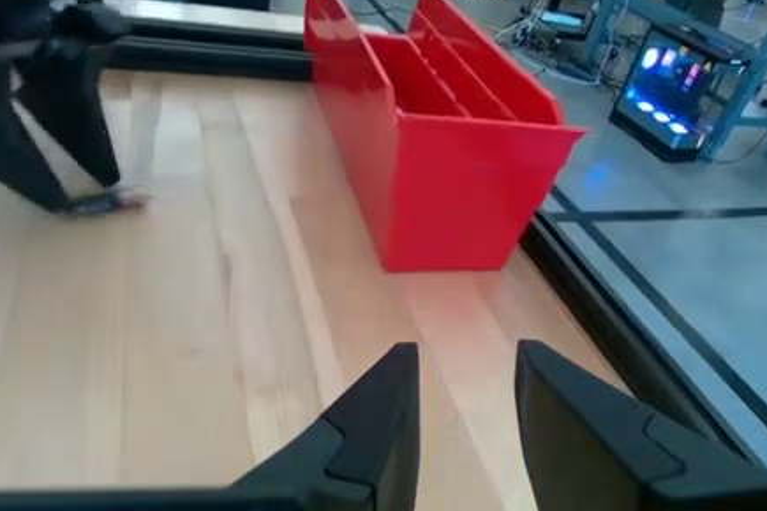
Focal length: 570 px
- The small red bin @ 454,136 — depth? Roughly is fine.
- 28 centimeters
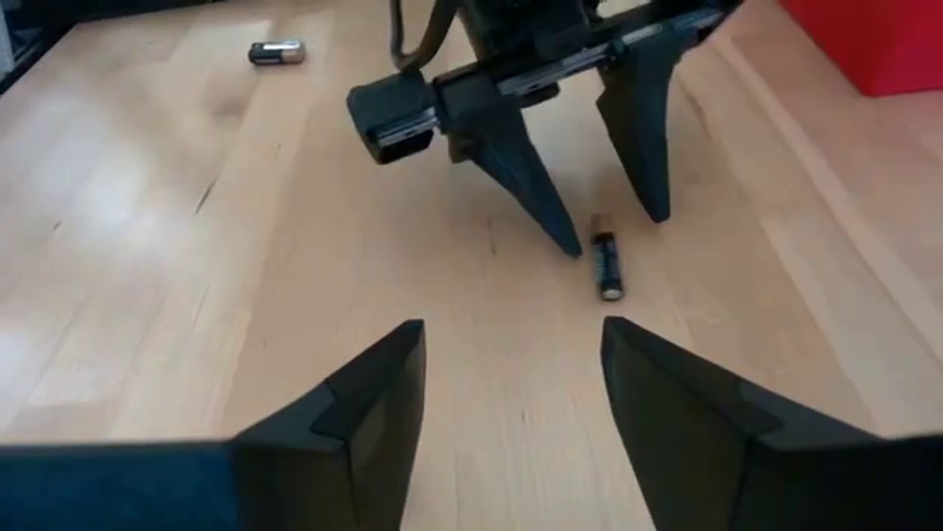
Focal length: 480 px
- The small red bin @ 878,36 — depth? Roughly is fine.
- 24 centimeters
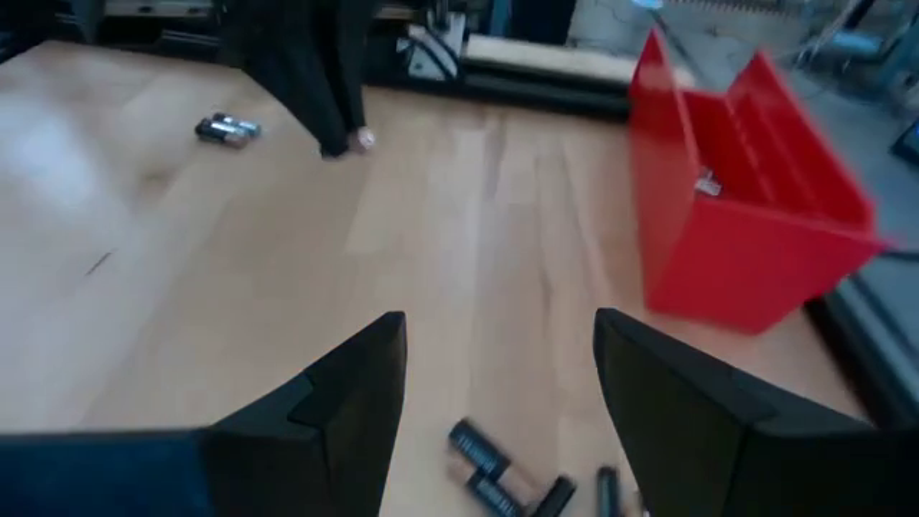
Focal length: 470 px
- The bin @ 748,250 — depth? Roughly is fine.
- 26 centimeters
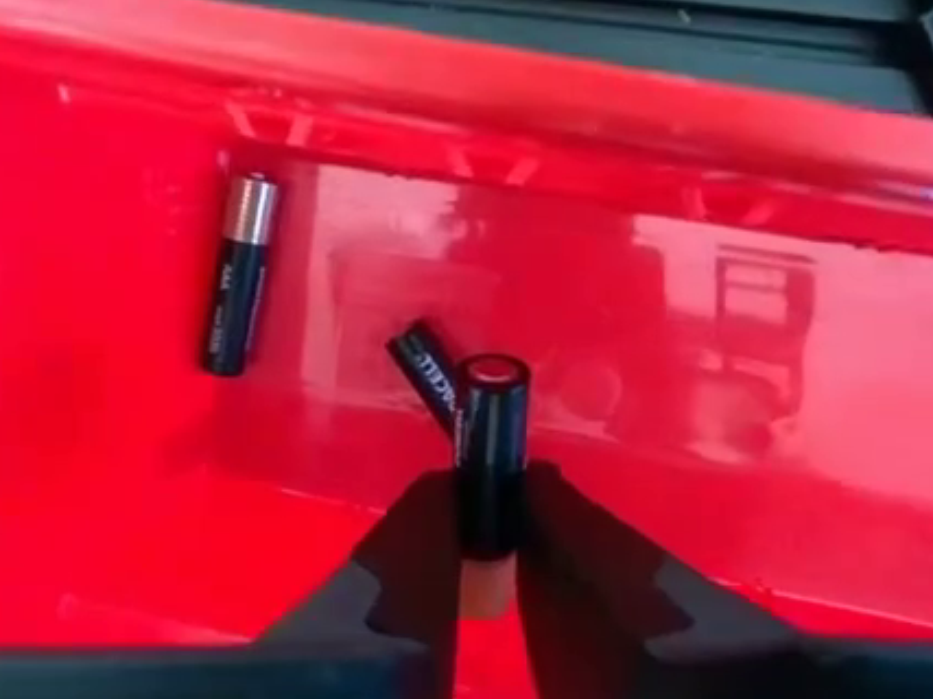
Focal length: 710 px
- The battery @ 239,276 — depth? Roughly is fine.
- 15 centimeters
